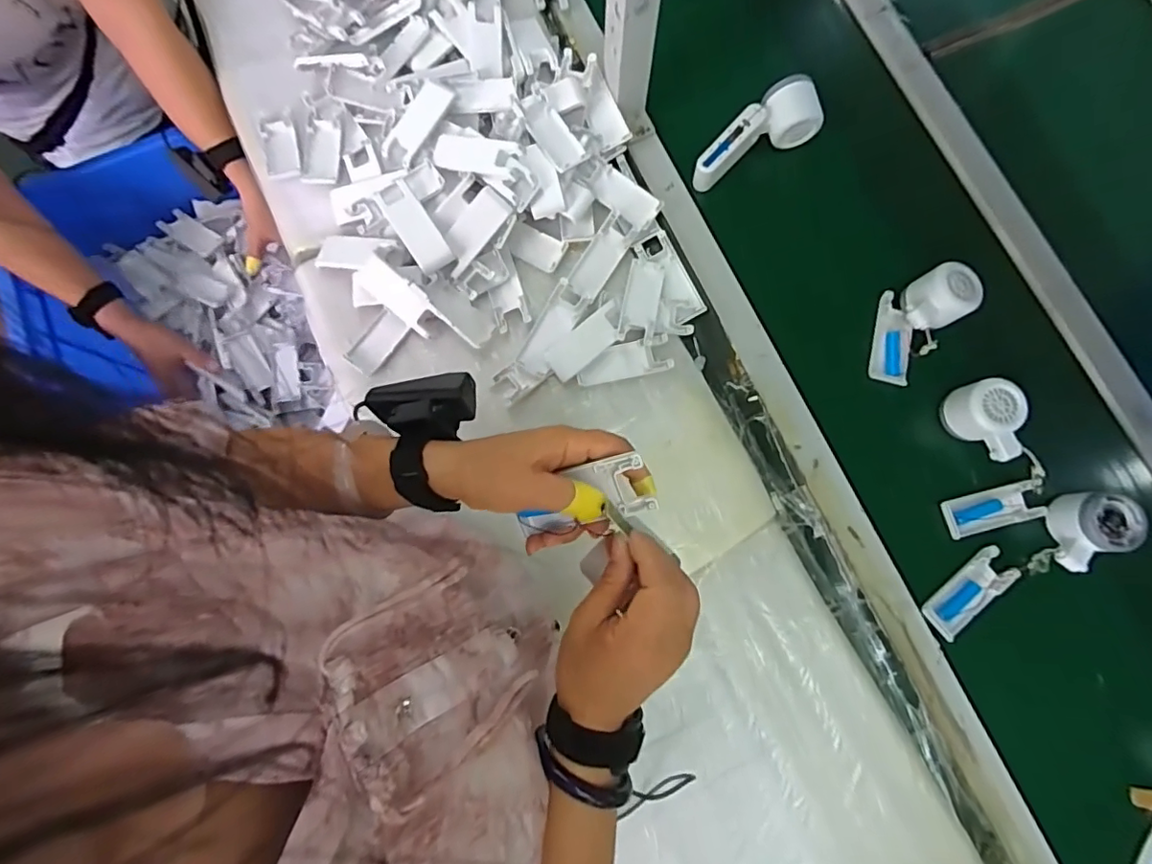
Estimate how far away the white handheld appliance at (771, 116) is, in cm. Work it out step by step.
Edge pixels: (693, 172), (822, 107)
Actual size ≈ 16.4 cm
Size in pixels = √((822 - 693)² + (172 - 107)²) = 144 px
Focal length ≈ 540 px
Depth = focal length × actual size / size in pixels = 540 × 16.4 / 144 = 61.5 cm
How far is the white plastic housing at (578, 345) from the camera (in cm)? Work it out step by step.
Edge pixels: (550, 368), (618, 311)
Actual size ≈ 9.7 cm
Size in pixels = √((618 - 550)² + (368 - 311)²) = 89 px
Depth = focal length × actual size / size in pixels = 540 × 9.7 / 89 = 58.9 cm
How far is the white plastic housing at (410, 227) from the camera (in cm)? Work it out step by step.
Edge pixels: (386, 187), (442, 268)
Actual size ≈ 10.5 cm
Size in pixels = √((442 - 386)² + (268 - 187)²) = 98 px
Depth = focal length × actual size / size in pixels = 540 × 10.5 / 98 = 57.9 cm
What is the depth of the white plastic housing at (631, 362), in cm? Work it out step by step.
Edge pixels: (577, 379), (673, 359)
Actual size ≈ 11.0 cm
Size in pixels = √((673 - 577)² + (379 - 359)²) = 98 px
Depth = focal length × actual size / size in pixels = 540 × 11.0 / 98 = 60.6 cm
